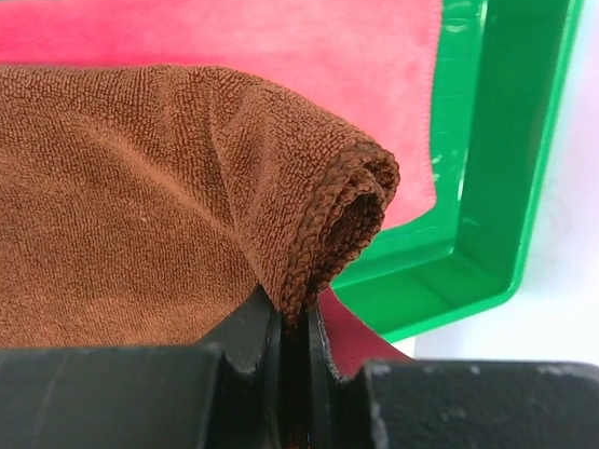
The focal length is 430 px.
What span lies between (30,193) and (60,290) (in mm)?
39

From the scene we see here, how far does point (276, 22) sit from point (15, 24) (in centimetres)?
11.9

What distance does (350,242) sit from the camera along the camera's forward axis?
11.5 cm

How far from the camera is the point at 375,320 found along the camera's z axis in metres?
0.29

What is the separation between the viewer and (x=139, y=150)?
15.5 centimetres

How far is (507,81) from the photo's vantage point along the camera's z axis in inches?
11.12

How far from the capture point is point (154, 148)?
0.502ft

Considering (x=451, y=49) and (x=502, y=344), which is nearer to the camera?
(x=451, y=49)

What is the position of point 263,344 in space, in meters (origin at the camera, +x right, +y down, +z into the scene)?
(-0.007, 0.022, 0.079)

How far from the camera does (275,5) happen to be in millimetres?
219

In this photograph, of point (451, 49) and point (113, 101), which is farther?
point (451, 49)

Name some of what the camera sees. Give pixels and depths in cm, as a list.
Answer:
- green tray [517, 120]: 28.2 cm
- hot pink towel [269, 32]: 22.1 cm
- dark brown towel [106, 206]: 16.0 cm

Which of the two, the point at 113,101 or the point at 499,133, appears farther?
the point at 499,133

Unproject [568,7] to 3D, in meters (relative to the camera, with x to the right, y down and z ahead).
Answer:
(0.153, -0.124, 0.238)

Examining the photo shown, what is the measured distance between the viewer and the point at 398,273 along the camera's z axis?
33.9cm

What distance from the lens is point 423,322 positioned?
292mm

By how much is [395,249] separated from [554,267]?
0.11 metres
